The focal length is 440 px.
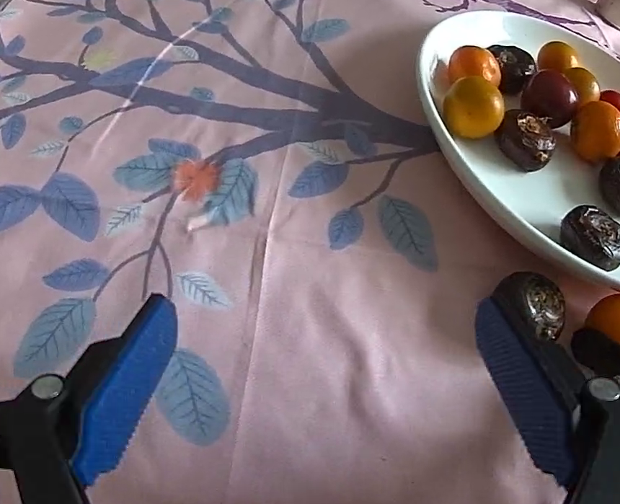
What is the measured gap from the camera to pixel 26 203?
0.655ft

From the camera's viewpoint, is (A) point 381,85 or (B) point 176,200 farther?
(A) point 381,85

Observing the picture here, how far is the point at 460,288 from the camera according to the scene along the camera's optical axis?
0.206m

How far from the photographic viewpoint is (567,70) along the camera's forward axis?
0.863 ft

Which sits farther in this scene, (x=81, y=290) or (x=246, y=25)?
(x=246, y=25)

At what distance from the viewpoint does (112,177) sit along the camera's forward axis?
21.5 centimetres

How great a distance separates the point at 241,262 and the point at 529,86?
0.210m

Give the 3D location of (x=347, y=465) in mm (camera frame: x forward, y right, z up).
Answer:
(160, 14, -85)

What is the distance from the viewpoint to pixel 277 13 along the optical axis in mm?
311

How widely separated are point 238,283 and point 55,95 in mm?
183

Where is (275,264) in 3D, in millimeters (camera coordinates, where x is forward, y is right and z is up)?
(201, -15, -6)

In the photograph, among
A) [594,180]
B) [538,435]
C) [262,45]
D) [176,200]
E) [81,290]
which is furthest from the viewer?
[262,45]

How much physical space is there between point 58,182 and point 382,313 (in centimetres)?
17.8

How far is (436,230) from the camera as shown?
22.1 centimetres

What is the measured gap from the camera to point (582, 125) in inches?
9.35

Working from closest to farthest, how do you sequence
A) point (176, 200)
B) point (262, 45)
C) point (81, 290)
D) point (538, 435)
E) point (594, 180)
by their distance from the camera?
point (538, 435) → point (81, 290) → point (176, 200) → point (594, 180) → point (262, 45)

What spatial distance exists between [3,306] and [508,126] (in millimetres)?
283

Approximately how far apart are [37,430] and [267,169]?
182mm

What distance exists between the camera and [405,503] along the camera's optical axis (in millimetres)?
153

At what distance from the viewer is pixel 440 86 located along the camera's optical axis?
0.819ft

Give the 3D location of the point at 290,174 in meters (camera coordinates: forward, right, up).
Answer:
(0.228, -0.010, 0.040)

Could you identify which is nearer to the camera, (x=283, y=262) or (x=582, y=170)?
(x=283, y=262)

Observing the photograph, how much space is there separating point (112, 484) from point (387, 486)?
105mm
